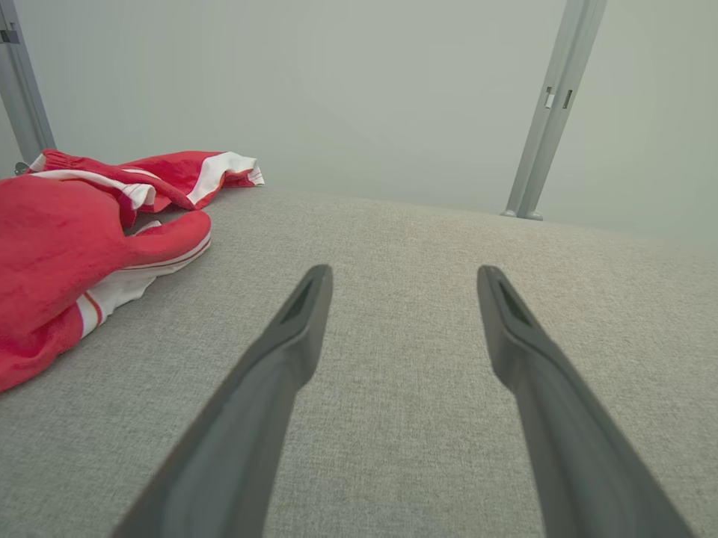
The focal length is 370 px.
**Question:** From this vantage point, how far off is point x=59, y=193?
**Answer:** Close to 9.0 inches.

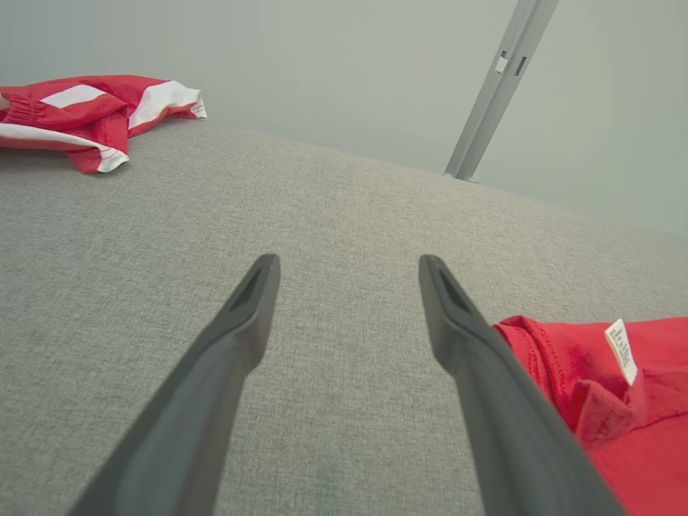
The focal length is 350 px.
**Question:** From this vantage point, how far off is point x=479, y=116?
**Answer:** Close to 25.4 inches.

